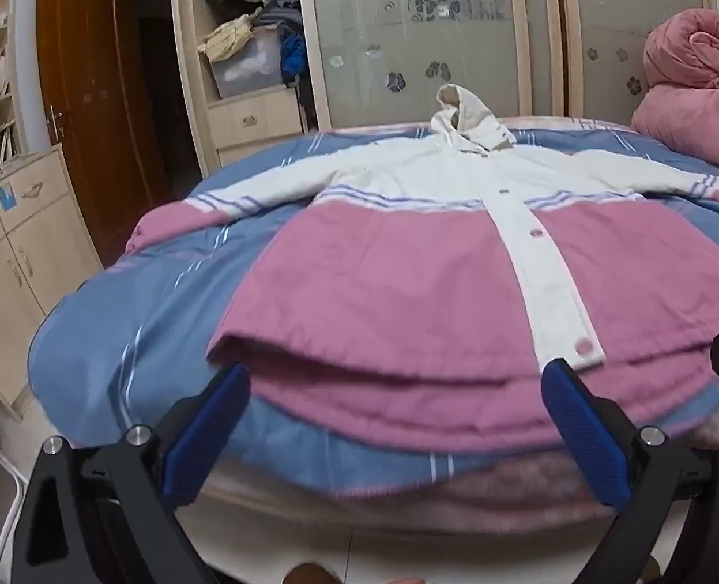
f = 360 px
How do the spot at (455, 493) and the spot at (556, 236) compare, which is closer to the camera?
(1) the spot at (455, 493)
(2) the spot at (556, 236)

1

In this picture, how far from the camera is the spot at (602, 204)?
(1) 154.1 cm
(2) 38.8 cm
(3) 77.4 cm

2

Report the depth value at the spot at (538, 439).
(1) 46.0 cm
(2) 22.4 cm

2

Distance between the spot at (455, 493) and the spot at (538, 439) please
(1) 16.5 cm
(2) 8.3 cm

2

